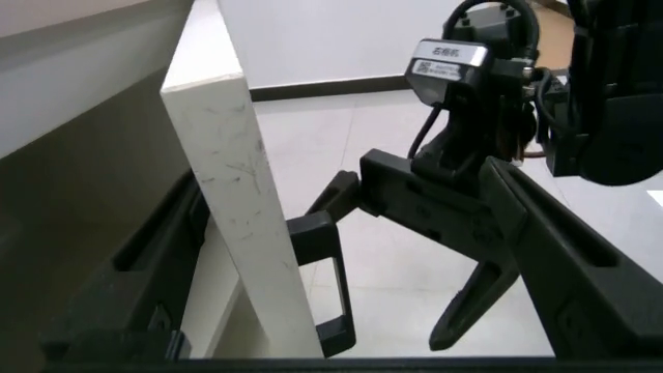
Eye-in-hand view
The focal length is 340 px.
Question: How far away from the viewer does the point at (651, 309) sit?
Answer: 2.6 in.

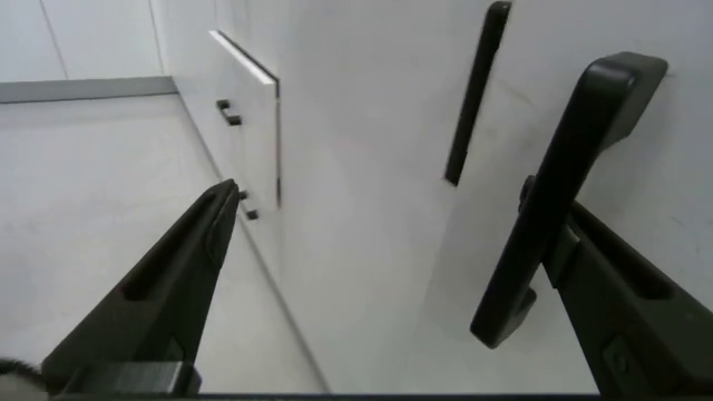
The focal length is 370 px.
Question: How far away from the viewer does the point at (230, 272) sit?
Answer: 35.2 in.

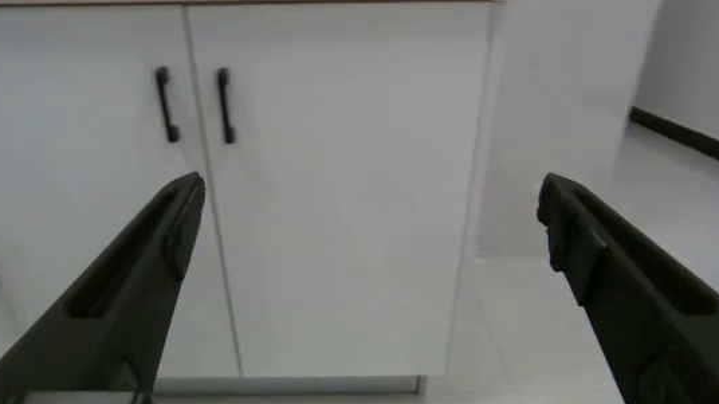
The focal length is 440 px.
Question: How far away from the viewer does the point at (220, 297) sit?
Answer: 28.9 in.

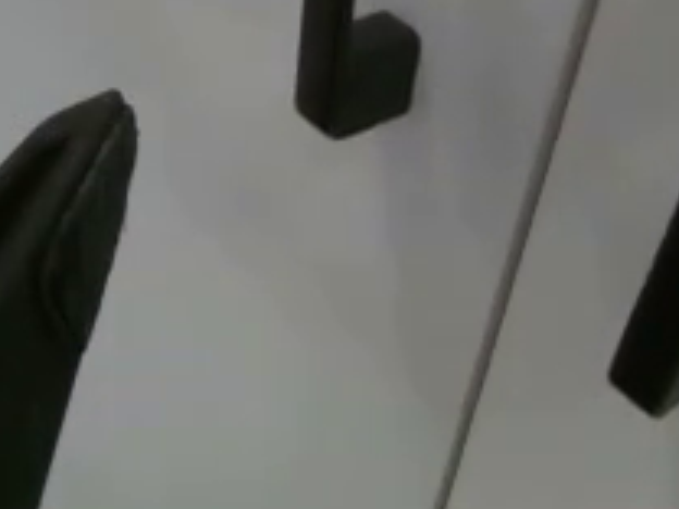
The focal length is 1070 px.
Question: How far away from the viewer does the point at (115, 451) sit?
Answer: 16.8 in.

